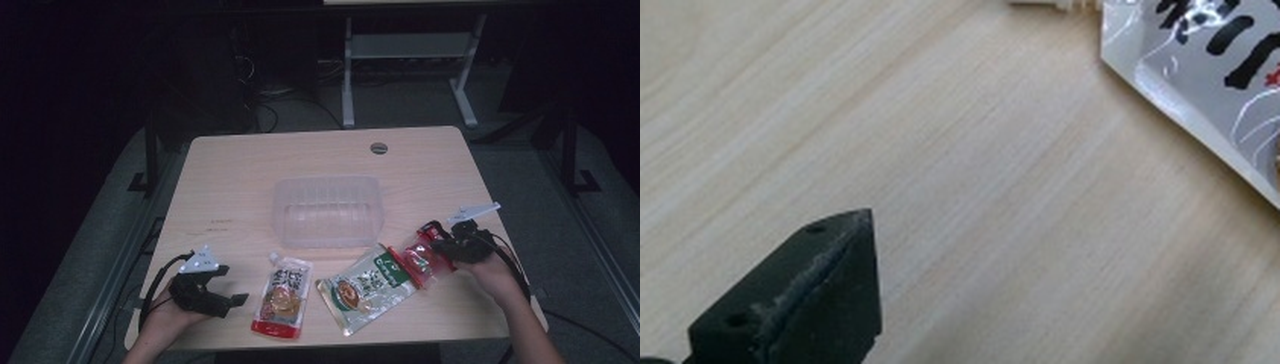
Tell me the distance from the camera to the surface at 936,35.

0.164 meters.

From this vantage point, how far off is the surface at 1033,236?

0.135 meters.

From this vantage point, how far off is the surface at 1168,178?

0.140 meters.

Measure the surface at 889,334 to the surface at 1033,236, straight line.

0.039 meters.

Along the viewing direction, how far away is the surface at 1023,280?

0.130 meters.

Which is nearer in depth, the surface at 1165,317 or the surface at 759,83?

The surface at 1165,317.

